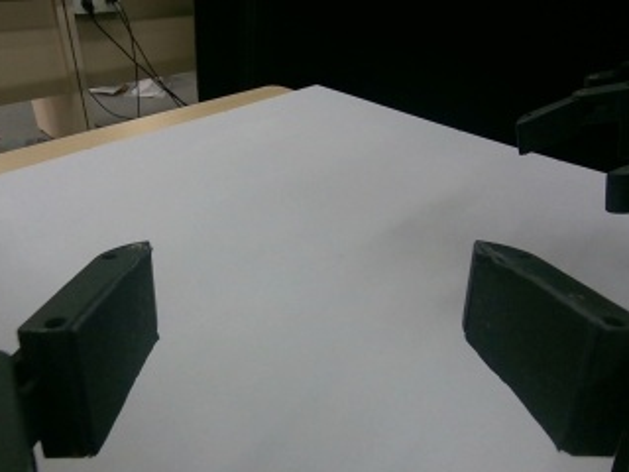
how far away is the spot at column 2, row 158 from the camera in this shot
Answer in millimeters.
454 mm.
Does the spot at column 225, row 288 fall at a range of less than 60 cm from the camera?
Yes.
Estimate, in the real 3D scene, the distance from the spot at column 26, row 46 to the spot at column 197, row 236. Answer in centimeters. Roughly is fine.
146 cm.
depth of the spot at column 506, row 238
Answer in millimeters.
388 mm.
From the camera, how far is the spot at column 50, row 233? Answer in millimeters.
324 mm.
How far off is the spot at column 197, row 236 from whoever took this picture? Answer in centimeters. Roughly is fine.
34 cm.
